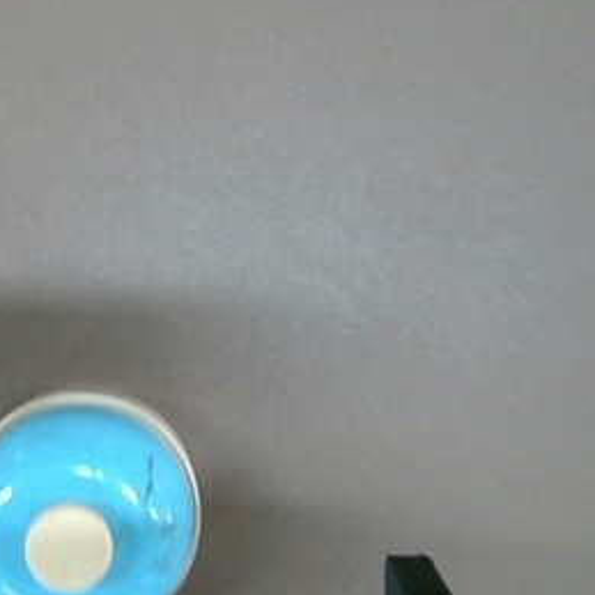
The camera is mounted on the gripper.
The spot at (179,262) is 0.0 inches above the table.
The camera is 9.7 inches above the table.
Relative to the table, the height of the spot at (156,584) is 1.1 inches.
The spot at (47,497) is 1.2 inches above the table.
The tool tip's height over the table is 3.1 inches.
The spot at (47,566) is 1.3 inches above the table.
